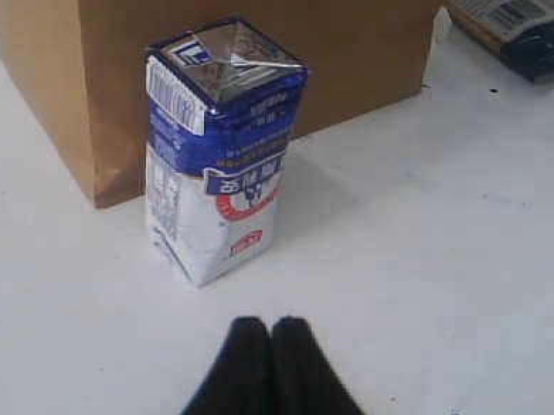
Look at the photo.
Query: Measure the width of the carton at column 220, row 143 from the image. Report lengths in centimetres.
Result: 5.4
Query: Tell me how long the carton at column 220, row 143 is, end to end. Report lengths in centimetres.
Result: 10.7
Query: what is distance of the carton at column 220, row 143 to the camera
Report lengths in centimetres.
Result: 24.3
